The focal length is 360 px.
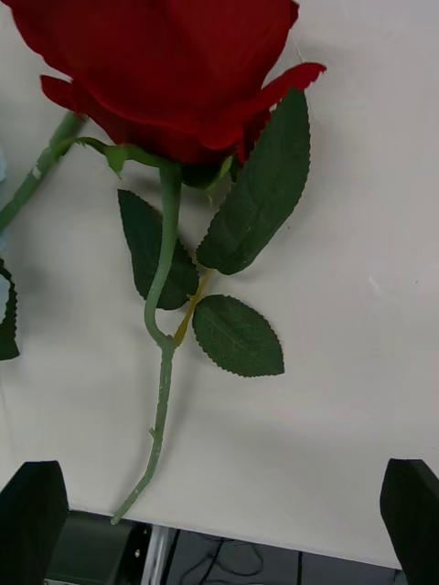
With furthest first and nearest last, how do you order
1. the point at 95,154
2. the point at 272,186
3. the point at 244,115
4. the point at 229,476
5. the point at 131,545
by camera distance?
the point at 131,545 → the point at 229,476 → the point at 95,154 → the point at 272,186 → the point at 244,115

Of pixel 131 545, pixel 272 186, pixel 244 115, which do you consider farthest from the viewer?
pixel 131 545

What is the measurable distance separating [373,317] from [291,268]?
0.045m

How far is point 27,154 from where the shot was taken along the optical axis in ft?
0.522

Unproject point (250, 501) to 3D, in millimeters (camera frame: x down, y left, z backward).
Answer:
(130, -22, -224)

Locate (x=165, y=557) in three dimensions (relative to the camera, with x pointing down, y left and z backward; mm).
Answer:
(355, 66, -479)

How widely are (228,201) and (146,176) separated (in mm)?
56

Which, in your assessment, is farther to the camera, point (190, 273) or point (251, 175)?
point (190, 273)

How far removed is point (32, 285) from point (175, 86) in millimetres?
139

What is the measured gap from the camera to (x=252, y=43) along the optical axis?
0.278ft

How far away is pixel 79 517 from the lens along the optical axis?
0.491 metres

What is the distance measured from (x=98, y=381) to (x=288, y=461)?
118mm

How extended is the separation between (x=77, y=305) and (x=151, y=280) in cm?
5.2

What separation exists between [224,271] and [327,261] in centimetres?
4.8

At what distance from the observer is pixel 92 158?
0.156 meters

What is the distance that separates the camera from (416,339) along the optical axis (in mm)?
168

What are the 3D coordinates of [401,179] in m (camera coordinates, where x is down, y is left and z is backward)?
(-0.046, -0.075, -0.143)

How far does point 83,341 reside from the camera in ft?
0.635

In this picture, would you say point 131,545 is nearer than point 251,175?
No

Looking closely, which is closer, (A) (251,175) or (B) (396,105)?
(A) (251,175)

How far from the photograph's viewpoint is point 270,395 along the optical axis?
0.191 metres

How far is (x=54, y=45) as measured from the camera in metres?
0.093

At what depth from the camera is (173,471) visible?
0.222 meters
